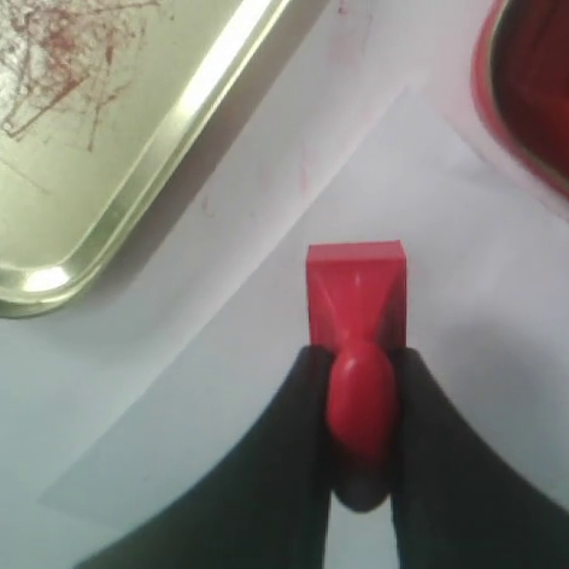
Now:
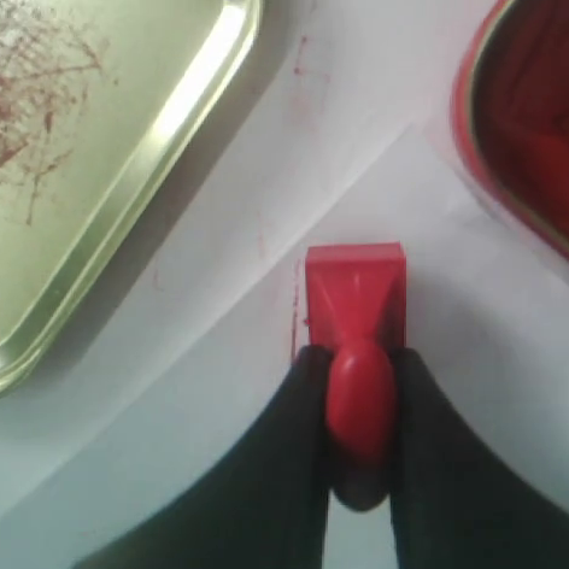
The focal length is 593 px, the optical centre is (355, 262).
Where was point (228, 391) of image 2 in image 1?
[268, 311]
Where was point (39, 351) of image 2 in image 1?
[98, 268]
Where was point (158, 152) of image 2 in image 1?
[208, 88]
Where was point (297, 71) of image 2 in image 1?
[341, 11]
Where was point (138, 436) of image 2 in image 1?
[185, 350]
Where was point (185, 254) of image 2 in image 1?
[231, 183]
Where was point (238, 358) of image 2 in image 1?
[277, 282]
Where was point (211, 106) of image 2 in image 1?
[259, 43]
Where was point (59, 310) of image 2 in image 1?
[117, 231]
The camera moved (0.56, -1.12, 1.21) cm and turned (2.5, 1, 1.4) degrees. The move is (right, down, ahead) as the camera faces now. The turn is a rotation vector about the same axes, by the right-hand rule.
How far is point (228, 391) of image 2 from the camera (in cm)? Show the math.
In image 1: (268, 311)
Lens distortion: small
With the camera's turn undone = (268, 311) rotated by (-2.5, -1, -1.4) degrees = (259, 340)
Shift in y = 340 - 391 = -51 px
Pixels from centre = 340 - 262 = 78 px
Depth = (focal length * move down - pixels from centre * move ahead) / shift = (593 * (-1.12) - 78 * 1.21) / (-51) = (-664.16 - 94.38) / (-51) = -758.54 / (-51) = 14.9 cm
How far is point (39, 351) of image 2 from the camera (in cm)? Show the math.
In image 1: (98, 268)
Lens distortion: small
With the camera's turn undone = (98, 268) rotated by (-2.5, -1, -1.4) degrees = (86, 301)
Shift in y = 301 - 351 = -50 px
Pixels from centre = 301 - 262 = 39 px
Depth = (focal length * move down - pixels from centre * move ahead) / shift = (593 * (-1.12) - 39 * 1.21) / (-50) = (-664.16 - 47.19) / (-50) = -711.35 / (-50) = 14.2 cm
